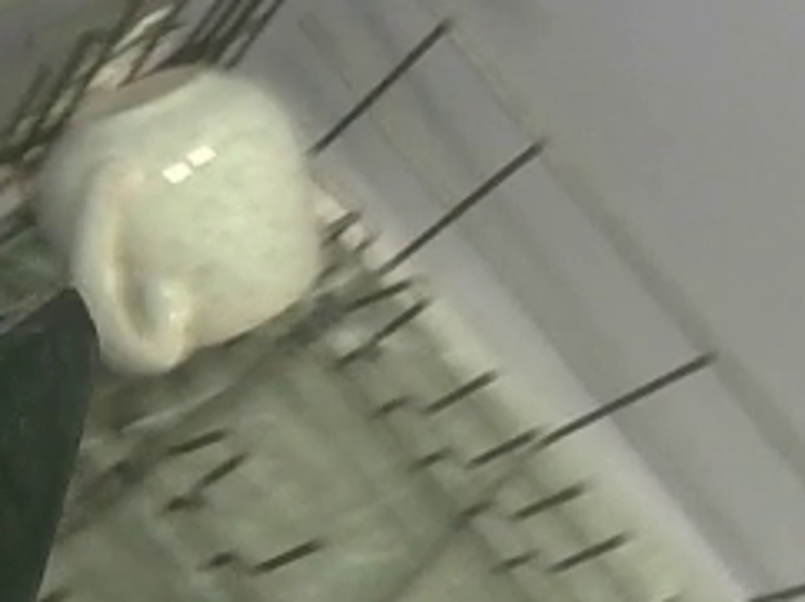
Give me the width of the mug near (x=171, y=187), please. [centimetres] Just about 9.4 cm.
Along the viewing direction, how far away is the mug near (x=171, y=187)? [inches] Somewhere near 17.7 in.
